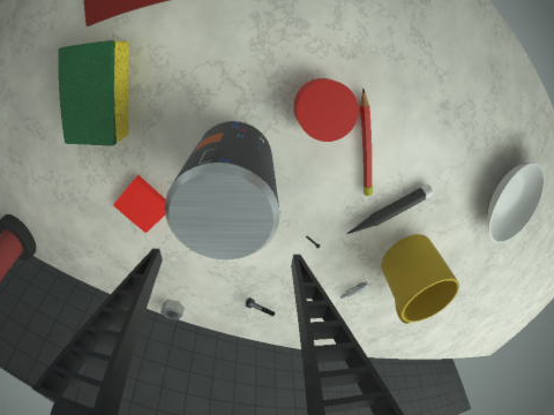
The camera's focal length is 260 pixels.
* **end effector approach distance the can near (225,194):** 4 cm
* **sideways move to the pencil near (366,144):** 12 cm right
* **measured fingertip distance to the marker near (395,208):** 23 cm
